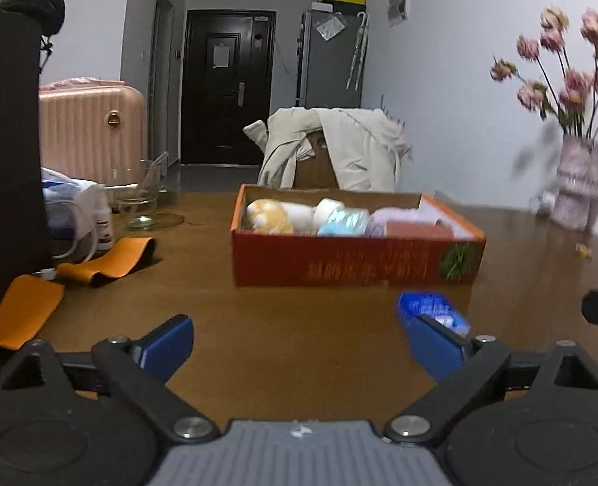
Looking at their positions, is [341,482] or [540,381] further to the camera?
[540,381]

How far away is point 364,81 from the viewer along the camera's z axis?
300.1 cm

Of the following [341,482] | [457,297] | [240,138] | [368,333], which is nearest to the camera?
[341,482]

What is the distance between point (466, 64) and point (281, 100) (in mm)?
3565

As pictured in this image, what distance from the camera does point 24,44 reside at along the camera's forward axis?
28.7 centimetres

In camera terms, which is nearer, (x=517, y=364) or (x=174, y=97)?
(x=517, y=364)

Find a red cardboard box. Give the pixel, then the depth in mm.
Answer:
[354, 264], 445 mm

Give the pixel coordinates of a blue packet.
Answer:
(426,306)

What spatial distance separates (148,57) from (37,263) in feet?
11.171

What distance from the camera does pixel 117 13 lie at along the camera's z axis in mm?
2188

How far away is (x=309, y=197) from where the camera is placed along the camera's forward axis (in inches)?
25.13

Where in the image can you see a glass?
(140, 204)

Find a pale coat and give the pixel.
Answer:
(339,149)

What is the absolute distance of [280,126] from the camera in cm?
131.6

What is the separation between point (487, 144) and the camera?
1.327 meters

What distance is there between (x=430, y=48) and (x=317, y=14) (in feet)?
4.895

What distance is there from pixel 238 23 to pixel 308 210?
468.3 centimetres

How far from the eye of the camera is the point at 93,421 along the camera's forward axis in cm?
5.6

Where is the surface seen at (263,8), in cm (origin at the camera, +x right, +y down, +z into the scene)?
(-48.2, -306.4, 417.9)

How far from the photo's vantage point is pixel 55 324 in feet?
1.068

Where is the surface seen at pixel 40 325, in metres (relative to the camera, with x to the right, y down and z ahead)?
(-0.269, 0.089, 0.313)
